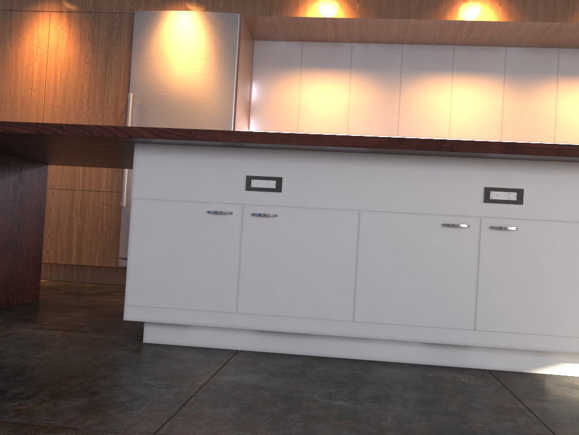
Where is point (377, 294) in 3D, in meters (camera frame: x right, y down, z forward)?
(0.29, 0.28, 2.17)

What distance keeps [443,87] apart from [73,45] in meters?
3.44

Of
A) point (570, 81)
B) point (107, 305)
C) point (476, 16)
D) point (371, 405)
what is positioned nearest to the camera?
point (371, 405)

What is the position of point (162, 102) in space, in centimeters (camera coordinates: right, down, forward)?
(-130, -110, 438)

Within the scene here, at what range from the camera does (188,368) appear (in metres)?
1.93

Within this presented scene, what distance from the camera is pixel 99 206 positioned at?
448 cm

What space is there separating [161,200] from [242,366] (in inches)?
32.4

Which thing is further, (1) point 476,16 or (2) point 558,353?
(1) point 476,16

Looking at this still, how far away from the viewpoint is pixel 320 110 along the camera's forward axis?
16.0 ft

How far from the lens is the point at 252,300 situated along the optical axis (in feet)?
7.27

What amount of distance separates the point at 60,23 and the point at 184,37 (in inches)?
47.0

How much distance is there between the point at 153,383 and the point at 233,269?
2.13ft

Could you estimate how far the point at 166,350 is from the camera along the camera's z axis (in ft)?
7.16

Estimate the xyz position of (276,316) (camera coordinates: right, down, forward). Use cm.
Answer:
(-15, 39, 221)

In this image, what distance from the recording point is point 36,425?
4.30 feet

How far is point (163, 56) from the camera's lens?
173 inches

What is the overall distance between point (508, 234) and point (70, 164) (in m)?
2.70

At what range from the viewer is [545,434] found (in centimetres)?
145

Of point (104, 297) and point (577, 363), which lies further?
point (104, 297)

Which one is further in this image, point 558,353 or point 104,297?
point 104,297

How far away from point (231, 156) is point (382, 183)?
68 cm

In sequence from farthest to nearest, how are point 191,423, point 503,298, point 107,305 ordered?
point 107,305
point 503,298
point 191,423

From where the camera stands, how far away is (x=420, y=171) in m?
2.17
